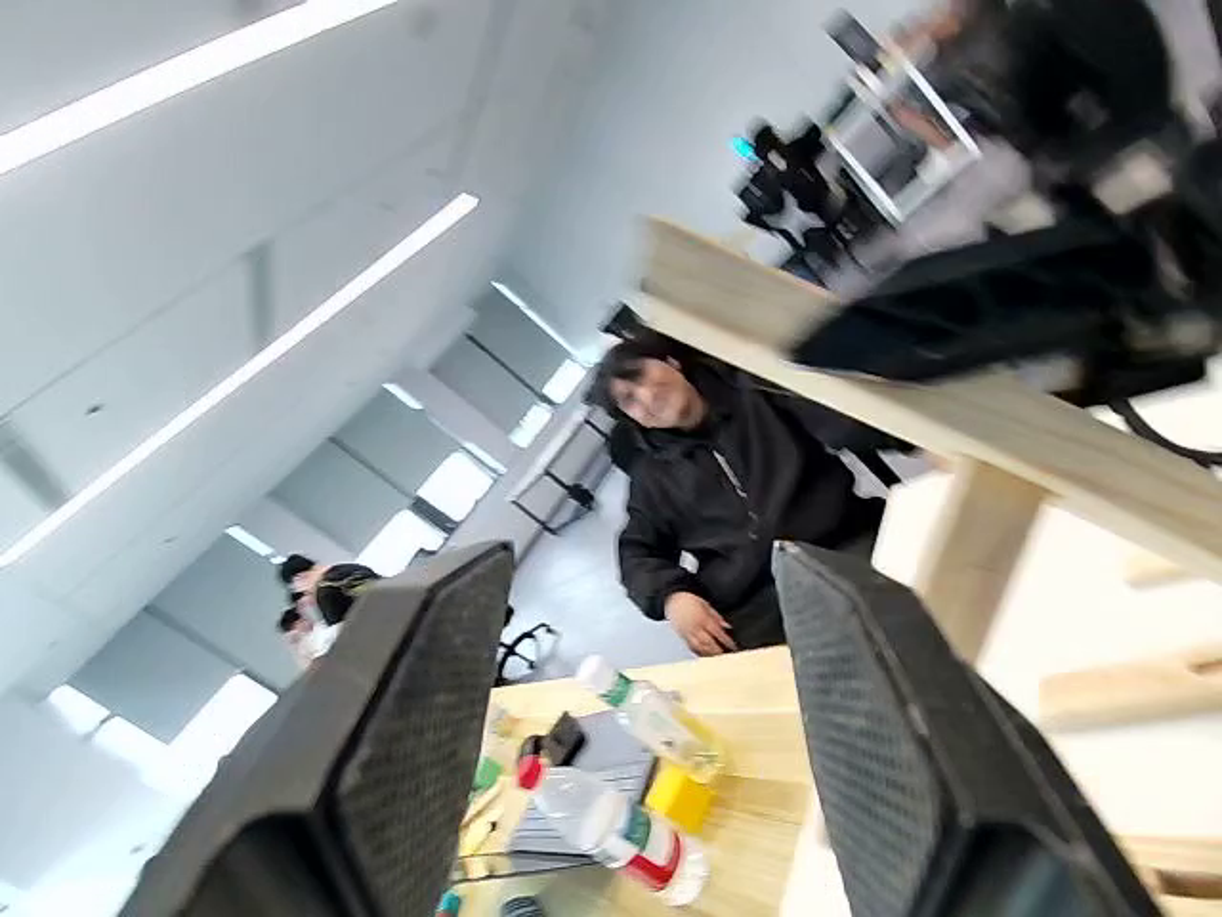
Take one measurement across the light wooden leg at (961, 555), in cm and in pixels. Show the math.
Actual size ≈ 2.3 cm
Endpoints: (931, 543), (1009, 575)
Size in the image = √((1009 − 931)² + (575 − 543)²) = 84 px
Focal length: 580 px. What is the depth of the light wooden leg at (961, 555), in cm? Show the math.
Depth = focal length × actual size ÷ size in the image = 580 × 2.3 ÷ 84 = 15.9 cm
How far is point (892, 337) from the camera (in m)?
0.153
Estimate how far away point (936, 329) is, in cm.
15.1
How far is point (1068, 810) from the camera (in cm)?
4.9
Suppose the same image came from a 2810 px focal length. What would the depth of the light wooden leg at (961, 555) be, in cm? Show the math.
Depth = focal length × actual size ÷ size in the image = 2810 × 2.3 ÷ 84 = 76.9 cm
